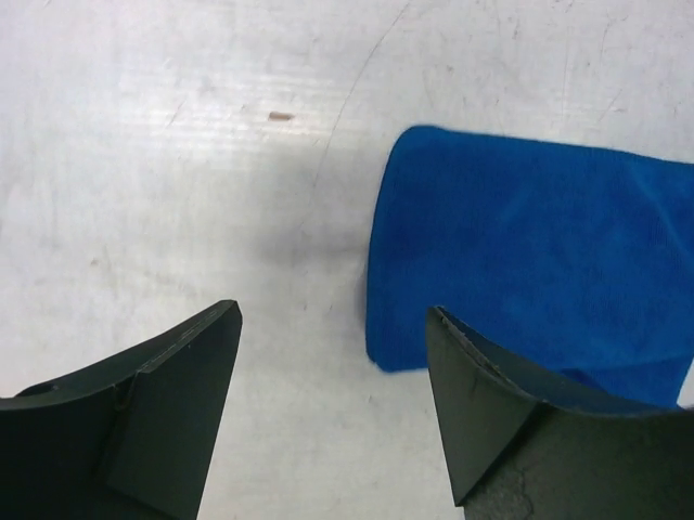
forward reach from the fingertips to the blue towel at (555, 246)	0.08 m
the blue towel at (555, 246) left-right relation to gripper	Right
